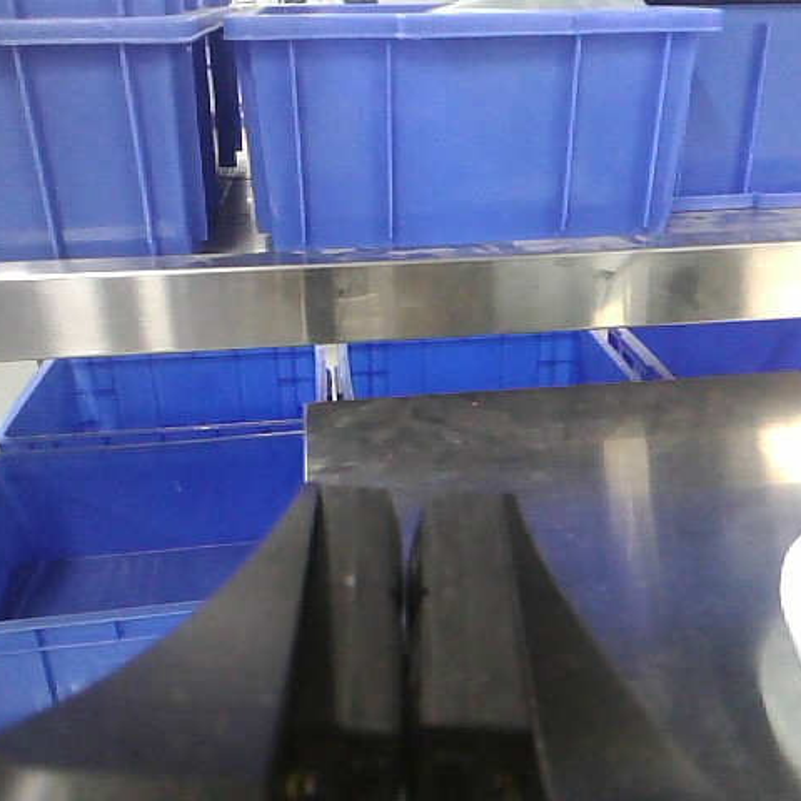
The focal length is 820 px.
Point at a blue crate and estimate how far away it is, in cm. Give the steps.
Pixel: (408, 125)
Opposite edges: (247, 127), (683, 127)
Apparent size = 683 - 247 = 436 px
Physical size ~ 32.9 cm
Distance from the camera = focal length * physical size / apparent size = 820 * 32.9 / 436 = 61.9 cm
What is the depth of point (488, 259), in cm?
56.5
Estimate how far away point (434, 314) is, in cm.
57.6
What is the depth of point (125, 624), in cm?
77.9
